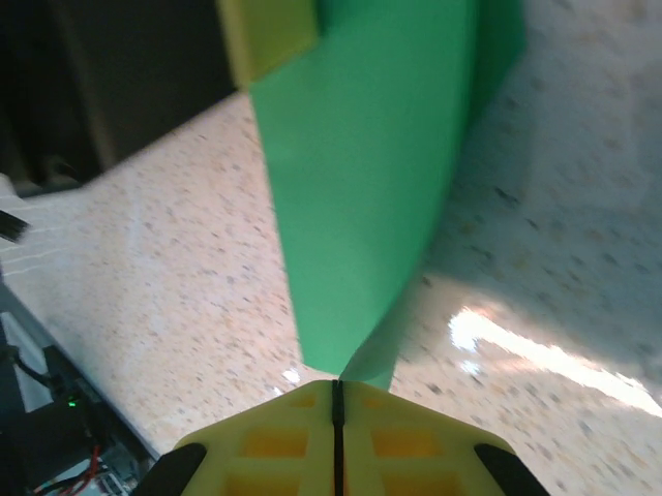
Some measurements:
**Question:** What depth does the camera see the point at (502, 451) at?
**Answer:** about 6 centimeters

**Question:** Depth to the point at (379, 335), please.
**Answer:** about 14 centimeters

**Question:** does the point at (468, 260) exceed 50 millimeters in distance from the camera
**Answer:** yes

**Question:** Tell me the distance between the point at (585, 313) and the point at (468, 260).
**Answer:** about 3 centimeters

